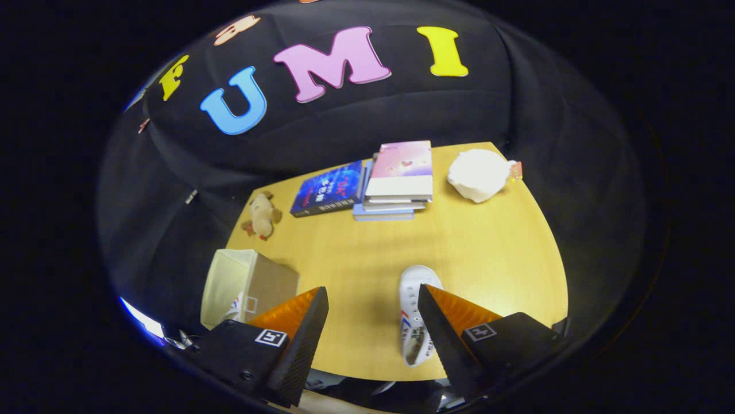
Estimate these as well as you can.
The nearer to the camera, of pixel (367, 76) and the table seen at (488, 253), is the table seen at (488, 253).
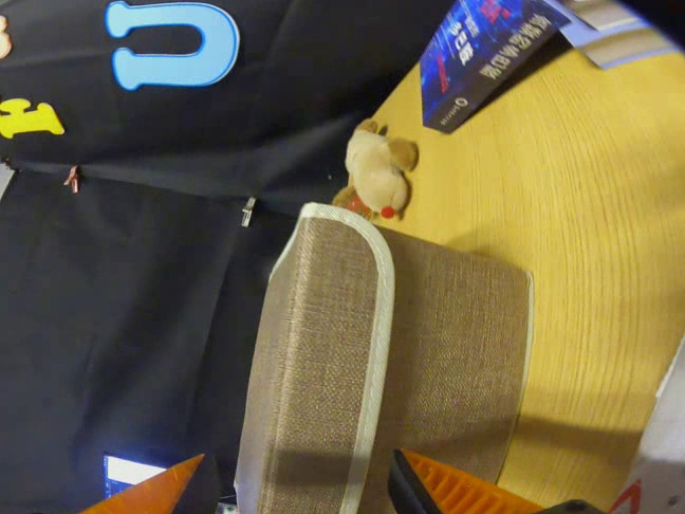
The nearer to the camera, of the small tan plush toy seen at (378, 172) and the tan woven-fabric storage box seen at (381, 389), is the tan woven-fabric storage box.
